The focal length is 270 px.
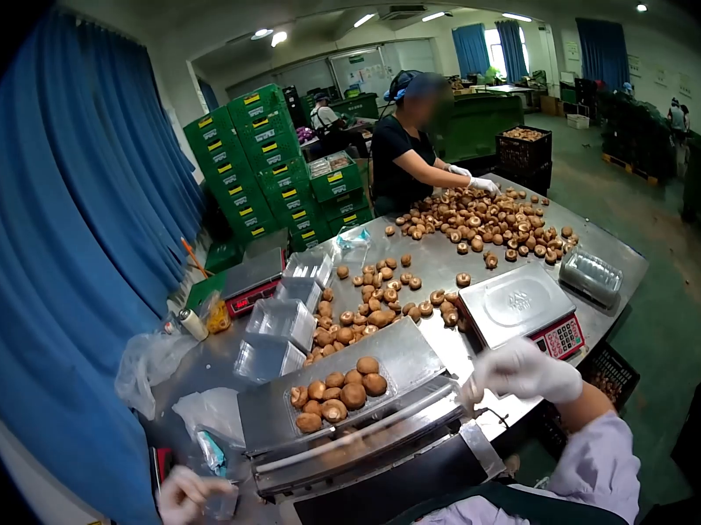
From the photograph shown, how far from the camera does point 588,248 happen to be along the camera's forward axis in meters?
0.759

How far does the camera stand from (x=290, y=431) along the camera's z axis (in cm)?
49.5

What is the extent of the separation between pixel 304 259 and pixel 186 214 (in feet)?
5.548

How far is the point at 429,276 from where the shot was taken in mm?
942

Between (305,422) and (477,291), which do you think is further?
(477,291)

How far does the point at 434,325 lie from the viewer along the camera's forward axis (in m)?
0.798

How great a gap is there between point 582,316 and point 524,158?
1.526 m

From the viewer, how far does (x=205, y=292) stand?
1.642 meters

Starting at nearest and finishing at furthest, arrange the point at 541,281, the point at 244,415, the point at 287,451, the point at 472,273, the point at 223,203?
the point at 287,451 < the point at 244,415 < the point at 541,281 < the point at 472,273 < the point at 223,203

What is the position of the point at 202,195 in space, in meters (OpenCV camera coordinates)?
(-1.643, -0.745, 2.601)

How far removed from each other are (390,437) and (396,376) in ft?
0.458

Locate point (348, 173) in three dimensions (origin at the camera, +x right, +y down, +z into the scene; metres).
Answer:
(-0.020, -0.685, 1.992)

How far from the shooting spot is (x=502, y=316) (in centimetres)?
61.4

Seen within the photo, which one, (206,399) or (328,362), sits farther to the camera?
(206,399)

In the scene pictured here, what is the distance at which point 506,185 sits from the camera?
1283 millimetres

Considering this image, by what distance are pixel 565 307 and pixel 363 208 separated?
1799 millimetres

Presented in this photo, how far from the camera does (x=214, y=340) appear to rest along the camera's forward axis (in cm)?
98.5

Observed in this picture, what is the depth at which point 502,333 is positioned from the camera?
577 mm

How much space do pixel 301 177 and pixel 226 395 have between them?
163.7 cm

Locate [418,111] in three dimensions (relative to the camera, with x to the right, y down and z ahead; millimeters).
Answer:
(314, -730, 1118)

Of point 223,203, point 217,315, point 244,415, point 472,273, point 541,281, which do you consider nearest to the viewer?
point 244,415

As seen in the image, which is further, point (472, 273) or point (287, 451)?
point (472, 273)

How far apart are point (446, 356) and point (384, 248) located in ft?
1.739
